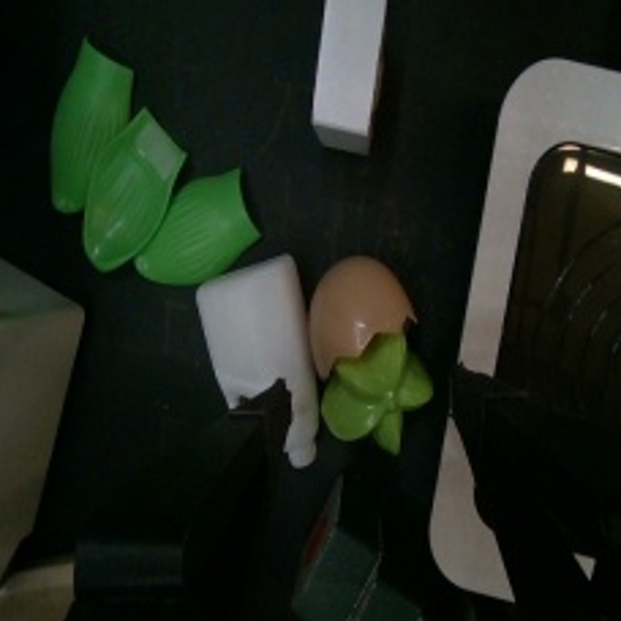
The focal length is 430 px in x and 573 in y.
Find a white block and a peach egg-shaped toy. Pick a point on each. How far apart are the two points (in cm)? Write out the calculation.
White block: at (352, 61), depth ≈ 14.4 cm
Peach egg-shaped toy: at (360, 306), depth ≈ 15.9 cm
Gap in the image plane ≈ 6.2 cm
Depth gap = 15.9 - 14.4 = 1.5 cm
Straight-line distance = √(gap in the image plane² + depth gap²) = √(6.2² + 1.5²) = 6.4 cm
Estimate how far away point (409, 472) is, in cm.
19.8
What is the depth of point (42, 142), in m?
0.18
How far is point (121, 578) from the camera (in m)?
0.07
